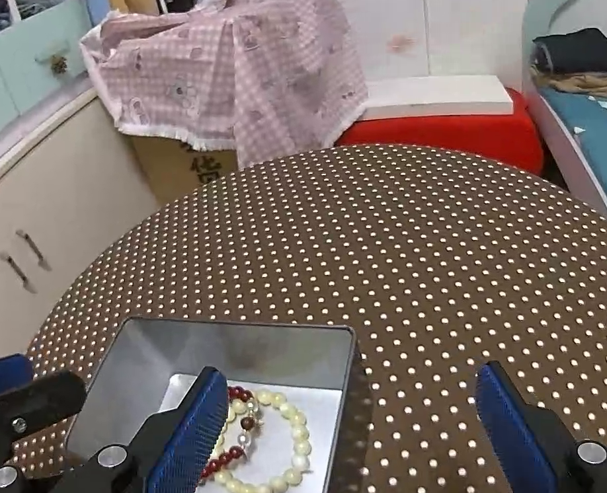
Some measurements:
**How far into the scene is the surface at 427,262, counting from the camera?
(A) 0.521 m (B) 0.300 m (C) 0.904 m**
(B)

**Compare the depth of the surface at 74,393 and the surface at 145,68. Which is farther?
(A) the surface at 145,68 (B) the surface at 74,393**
(A)

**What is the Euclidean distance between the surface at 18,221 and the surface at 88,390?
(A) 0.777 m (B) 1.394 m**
(A)

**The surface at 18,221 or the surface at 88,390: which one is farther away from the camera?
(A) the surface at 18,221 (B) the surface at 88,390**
(A)

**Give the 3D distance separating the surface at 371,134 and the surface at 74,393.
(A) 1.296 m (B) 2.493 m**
(A)

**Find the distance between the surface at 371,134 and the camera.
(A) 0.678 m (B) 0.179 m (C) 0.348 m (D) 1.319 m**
(D)

